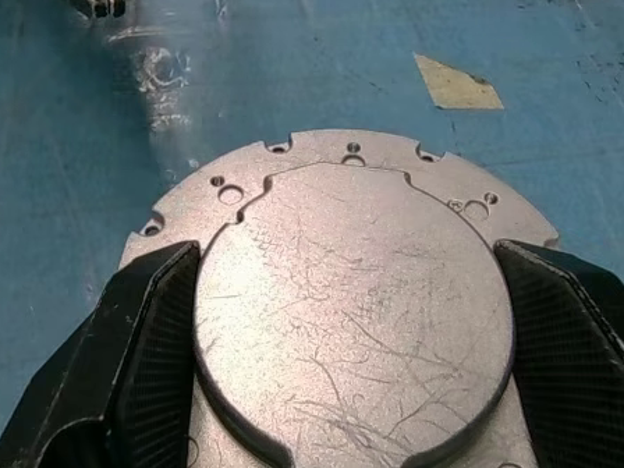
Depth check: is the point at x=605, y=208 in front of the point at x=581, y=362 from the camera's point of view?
No.

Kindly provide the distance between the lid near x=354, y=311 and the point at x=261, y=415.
2.2 centimeters.

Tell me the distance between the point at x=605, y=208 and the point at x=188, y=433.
14.3 centimeters.

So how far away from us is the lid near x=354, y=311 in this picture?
9.1 centimeters.

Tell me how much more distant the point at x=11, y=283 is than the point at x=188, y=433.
4.7 centimeters.

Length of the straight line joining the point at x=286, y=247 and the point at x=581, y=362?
4.9 centimeters.

